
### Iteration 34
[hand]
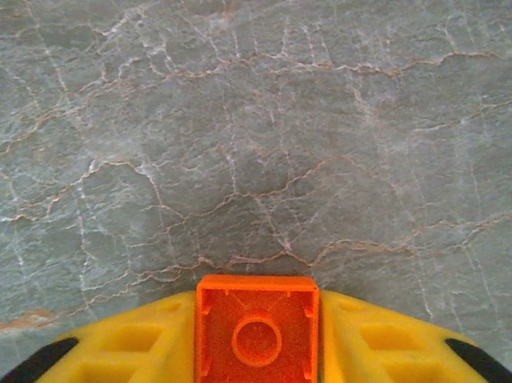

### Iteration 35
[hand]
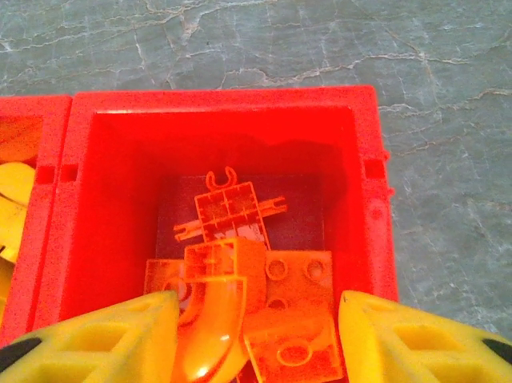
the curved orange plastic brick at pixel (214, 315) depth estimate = 4.9 inches
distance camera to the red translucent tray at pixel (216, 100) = 4.8 inches
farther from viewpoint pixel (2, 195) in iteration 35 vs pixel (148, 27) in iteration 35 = pixel (148, 27) in iteration 35
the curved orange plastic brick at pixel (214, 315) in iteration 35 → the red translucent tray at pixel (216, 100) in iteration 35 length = 3.4 inches
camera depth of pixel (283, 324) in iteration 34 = 3.5 inches
